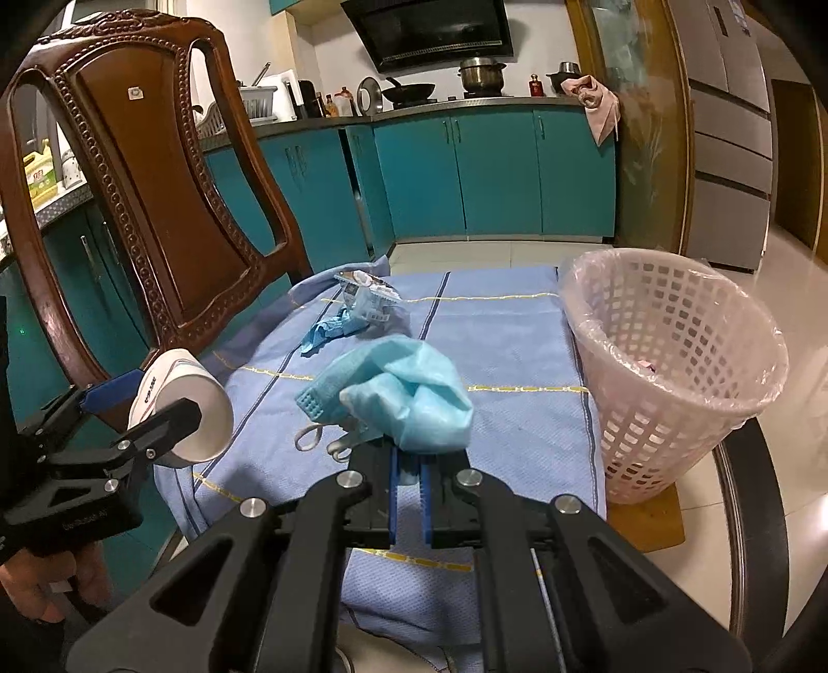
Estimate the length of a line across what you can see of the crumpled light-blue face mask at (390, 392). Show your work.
Physical span ~ 3.4 cm
Endpoints: (378, 436), (407, 336)
Span in the image = sqrt((407 - 378)**2 + (436 - 336)**2) = 104 px
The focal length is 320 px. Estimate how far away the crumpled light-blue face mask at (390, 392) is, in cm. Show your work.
Distance from the camera = focal length * physical span / span in the image = 320 * 3.4 / 104 = 10.5 cm
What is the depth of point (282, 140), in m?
0.857
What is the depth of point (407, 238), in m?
1.820
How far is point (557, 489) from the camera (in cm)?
17.9
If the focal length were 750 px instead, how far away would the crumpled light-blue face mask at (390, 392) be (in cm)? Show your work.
Distance from the camera = focal length * physical span / span in the image = 750 * 3.4 / 104 = 24.5 cm
